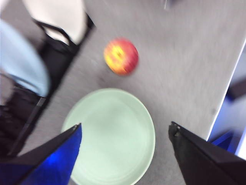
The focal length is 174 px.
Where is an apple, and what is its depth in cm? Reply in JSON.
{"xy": [121, 55], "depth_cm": 36.0}
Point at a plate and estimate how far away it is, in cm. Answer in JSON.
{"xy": [111, 135], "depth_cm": 37.4}
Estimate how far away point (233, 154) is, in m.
0.085
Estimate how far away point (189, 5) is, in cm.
42.5
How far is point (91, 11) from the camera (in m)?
0.514
